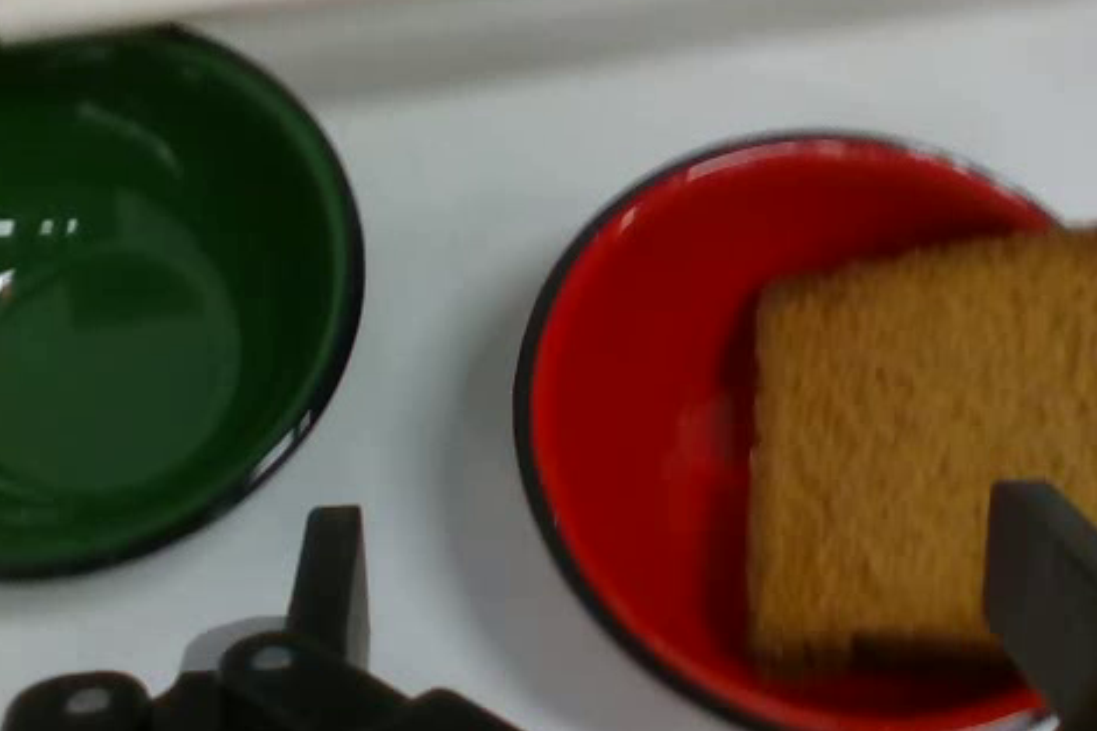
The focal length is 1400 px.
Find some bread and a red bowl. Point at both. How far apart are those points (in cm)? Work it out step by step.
Bread: at (930, 373), depth: about 35.2 cm
Red bowl: at (634, 362), depth: about 38.2 cm
Offset in the image plane: about 6.9 cm
Depth offset = 38.2 - 35.2 = 3.0 cm
Distance = sqrt(offset in the image plane^2 + depth offset^2) = sqrt(6.9^2 + 3.0^2) = 7.5 cm
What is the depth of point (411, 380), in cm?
40.7
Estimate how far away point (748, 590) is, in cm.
35.7
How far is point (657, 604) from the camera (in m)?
0.363
